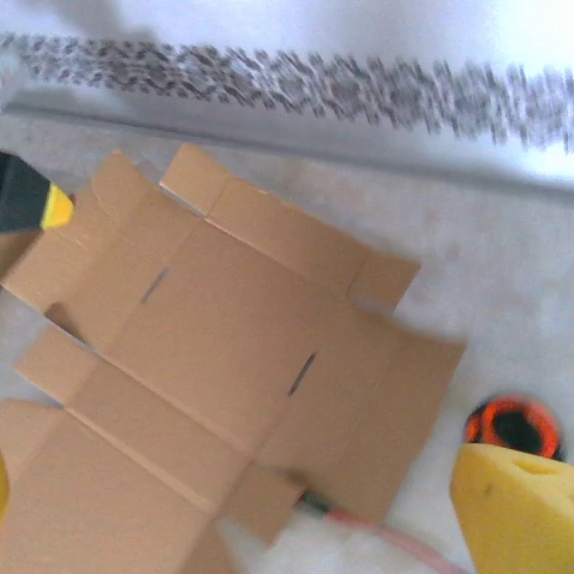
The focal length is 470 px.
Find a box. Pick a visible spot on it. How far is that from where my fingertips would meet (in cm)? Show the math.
Where the fingertips would meet: pixel (230, 469), depth ≈ 9.3 cm
Box: pixel (222, 376), depth ≈ 39.2 cm
Forward = object depth - fingertip depth = 39.2 - 9.3 = 29.9 cm
Right of the fingertips ≈ -0.4 cm
Down from the fingertips ≈ 3.6 cm
Total distance = √(forward² + right² + down²) = √(29.9² + (-0.4)² + 3.6²) = 30.1 cm
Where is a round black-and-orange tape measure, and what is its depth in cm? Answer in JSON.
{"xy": [510, 420], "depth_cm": 30.7}
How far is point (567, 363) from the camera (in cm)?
35.2
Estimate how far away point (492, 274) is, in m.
0.405
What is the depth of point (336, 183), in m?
0.503
